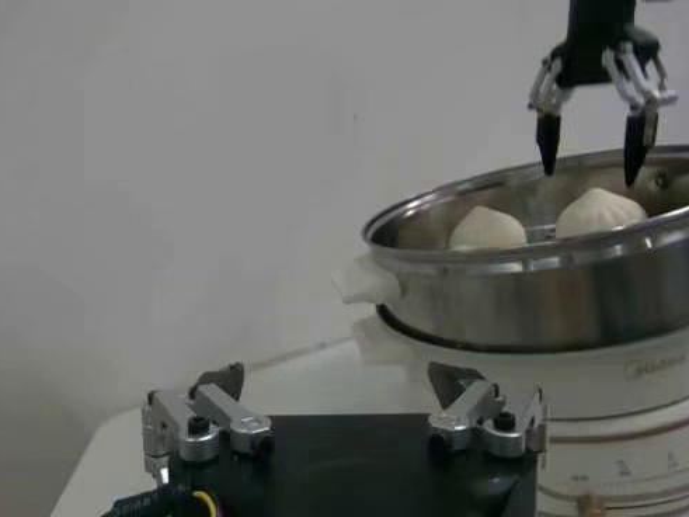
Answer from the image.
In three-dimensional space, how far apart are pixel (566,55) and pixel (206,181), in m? approx 0.453 m
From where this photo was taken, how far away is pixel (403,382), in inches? The camera is 22.9 in from pixel (403,382).
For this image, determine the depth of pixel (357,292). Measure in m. Around 0.362 m.
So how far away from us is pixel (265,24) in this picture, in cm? Its depth is about 61.0 cm.
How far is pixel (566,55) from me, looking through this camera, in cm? The depth is 43.7 cm.
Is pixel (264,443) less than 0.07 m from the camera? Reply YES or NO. NO
